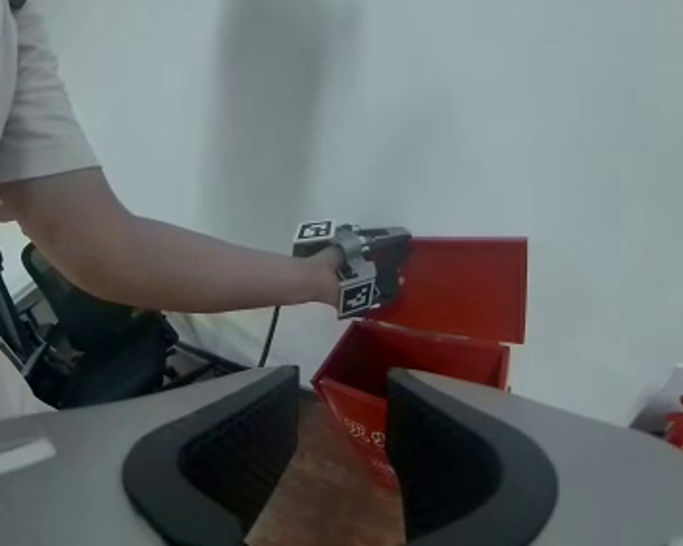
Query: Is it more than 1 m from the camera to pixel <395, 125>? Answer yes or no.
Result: No.
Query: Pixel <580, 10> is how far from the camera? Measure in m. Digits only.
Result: 0.215
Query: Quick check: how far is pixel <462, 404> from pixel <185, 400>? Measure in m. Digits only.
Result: 0.083
